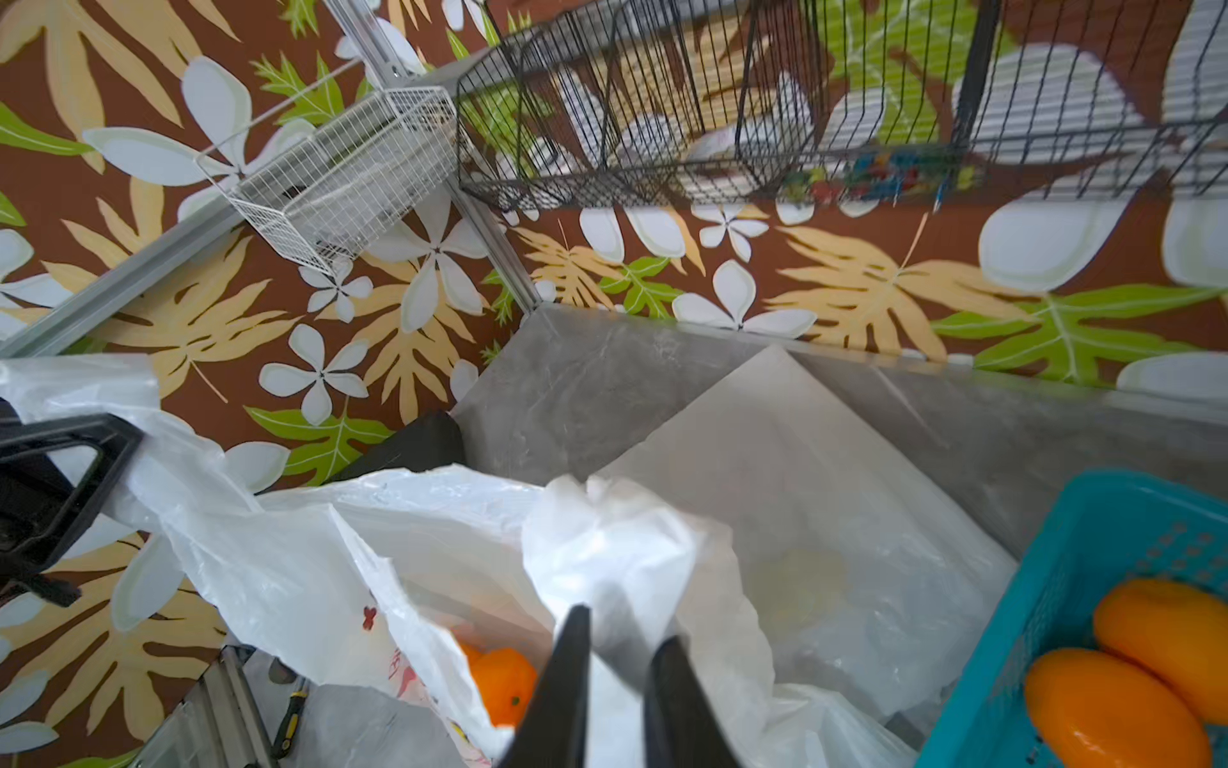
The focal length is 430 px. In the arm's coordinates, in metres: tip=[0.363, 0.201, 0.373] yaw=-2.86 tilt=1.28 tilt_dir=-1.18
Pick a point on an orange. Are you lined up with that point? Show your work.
Orange: pixel (1110, 718)
Where the gripper would land if it went straight down: (614, 628)
Error right in the picture ≈ 0.196 m
Error up in the picture ≈ 0.021 m (measured in the arm's xy plane; from this camera angle, the point appears below the landing spot)
Picture right, in the arm's axes = (cos(yaw), sin(yaw)) = (cos(-2.86), sin(-2.86)) = (-0.961, -0.278)
Picture up, in the arm's axes = (-sin(yaw), cos(yaw)) = (0.278, -0.961)
Move = error right × picture right + error up × picture up = 0.196 × (-0.961, -0.278) + 0.021 × (0.278, -0.961) = (-0.183, -0.075) m
Target = tip + move = (0.363, 0.201) + (-0.183, -0.075) = (0.180, 0.126) m
Length of the move = √((-0.183)² + (-0.075)²) = 0.198 m
Lined up (within 0.02 m)? 0.198 ≥ 0.02, so no
